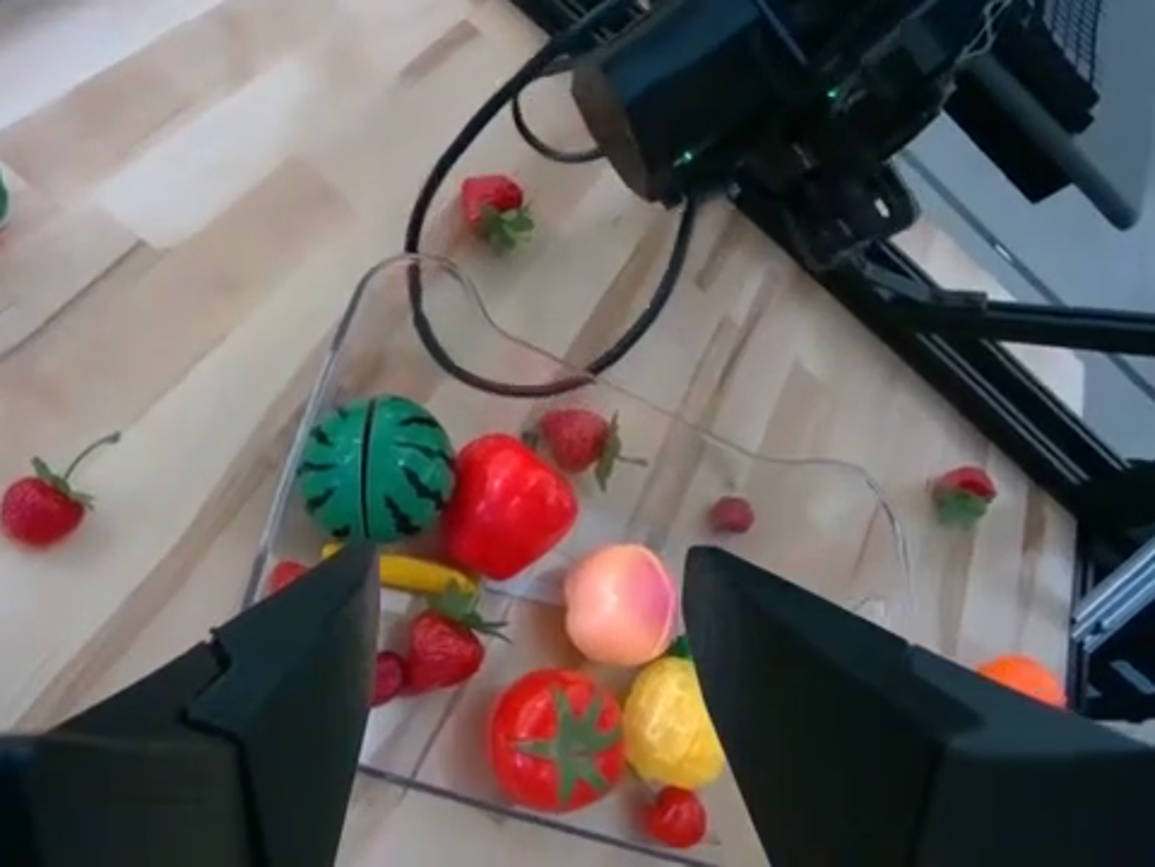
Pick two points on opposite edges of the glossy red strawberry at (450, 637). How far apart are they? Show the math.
Actual size ≈ 4.0 cm
Edge pixels: (407, 681), (475, 613)
Apparent size = sqrt((475 - 407)^2 + (681 - 613)^2) = 96 px
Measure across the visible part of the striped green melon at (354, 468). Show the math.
Actual size ≈ 5.8 cm
Edge pixels: (297, 468), (451, 468)
Apparent size = 451 - 297 = 154 px
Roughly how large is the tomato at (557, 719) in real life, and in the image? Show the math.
Actual size ≈ 5.0 cm
Edge pixels: (557, 670), (557, 810)
Apparent size = 810 - 670 = 140 px
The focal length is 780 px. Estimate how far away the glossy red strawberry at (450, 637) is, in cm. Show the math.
Distance = focal length * actual size / apparent size = 780 * 4.0 / 96 = 32.5 cm
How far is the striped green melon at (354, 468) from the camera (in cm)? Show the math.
Distance = focal length * actual size / apparent size = 780 * 5.8 / 154 = 29.4 cm
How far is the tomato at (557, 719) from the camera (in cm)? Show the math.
Distance = focal length * actual size / apparent size = 780 * 5.0 / 140 = 27.9 cm
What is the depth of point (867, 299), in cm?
55.1
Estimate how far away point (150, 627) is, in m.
0.290
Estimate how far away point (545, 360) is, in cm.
42.2
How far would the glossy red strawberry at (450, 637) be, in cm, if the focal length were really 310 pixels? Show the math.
Distance = focal length * actual size / apparent size = 310 * 4.0 / 96 = 12.9 cm
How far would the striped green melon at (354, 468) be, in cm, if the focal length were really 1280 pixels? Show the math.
Distance = focal length * actual size / apparent size = 1280 * 5.8 / 154 = 48.2 cm
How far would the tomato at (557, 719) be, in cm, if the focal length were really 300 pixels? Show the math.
Distance = focal length * actual size / apparent size = 300 * 5.0 / 140 = 10.7 cm
